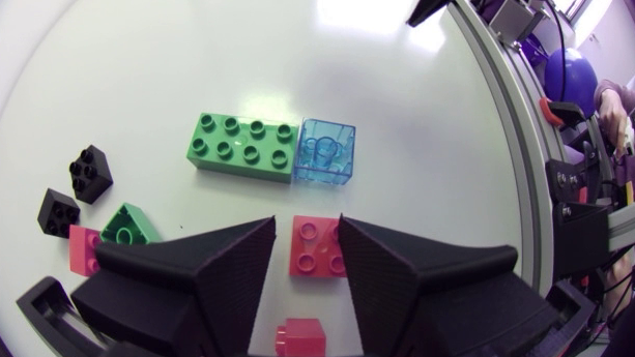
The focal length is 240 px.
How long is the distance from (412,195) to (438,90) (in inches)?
4.22

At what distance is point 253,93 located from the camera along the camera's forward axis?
160mm

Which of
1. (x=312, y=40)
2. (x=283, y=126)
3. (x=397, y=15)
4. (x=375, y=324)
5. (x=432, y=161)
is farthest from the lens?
(x=397, y=15)

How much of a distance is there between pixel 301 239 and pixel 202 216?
0.212ft

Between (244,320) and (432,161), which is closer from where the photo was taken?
(244,320)

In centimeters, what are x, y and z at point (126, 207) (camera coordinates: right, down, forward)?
(-10.9, 1.9, 10.3)

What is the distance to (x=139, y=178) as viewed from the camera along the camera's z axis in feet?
0.429

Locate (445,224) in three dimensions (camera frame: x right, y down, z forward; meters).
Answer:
(0.091, 0.034, 0.148)

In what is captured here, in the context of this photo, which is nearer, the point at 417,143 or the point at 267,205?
the point at 267,205

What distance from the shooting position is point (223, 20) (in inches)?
7.24

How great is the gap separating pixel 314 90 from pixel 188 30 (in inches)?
5.99

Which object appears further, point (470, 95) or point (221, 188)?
point (470, 95)

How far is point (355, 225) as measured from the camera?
0.286ft

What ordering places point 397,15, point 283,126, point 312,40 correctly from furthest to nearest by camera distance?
1. point 397,15
2. point 312,40
3. point 283,126

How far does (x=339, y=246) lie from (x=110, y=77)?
0.851 ft

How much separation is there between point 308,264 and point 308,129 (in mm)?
74

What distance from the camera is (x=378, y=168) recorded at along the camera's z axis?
0.154m

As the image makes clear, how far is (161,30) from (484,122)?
34.8cm

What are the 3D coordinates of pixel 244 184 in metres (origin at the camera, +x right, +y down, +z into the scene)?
(-0.044, 0.004, 0.140)

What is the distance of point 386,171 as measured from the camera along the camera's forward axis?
154 mm

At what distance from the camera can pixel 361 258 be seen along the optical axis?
76 millimetres

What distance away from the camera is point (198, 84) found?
0.517 feet

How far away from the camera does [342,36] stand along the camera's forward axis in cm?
19.0
